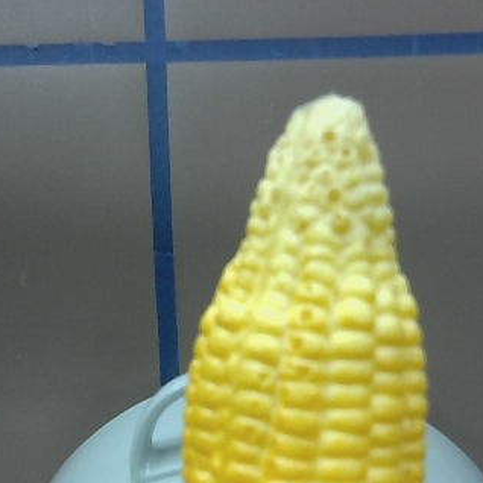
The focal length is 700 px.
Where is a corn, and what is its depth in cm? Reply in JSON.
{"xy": [307, 409], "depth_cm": 10.8}
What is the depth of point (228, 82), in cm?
33.5
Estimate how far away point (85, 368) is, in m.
0.365
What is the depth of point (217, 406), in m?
0.115
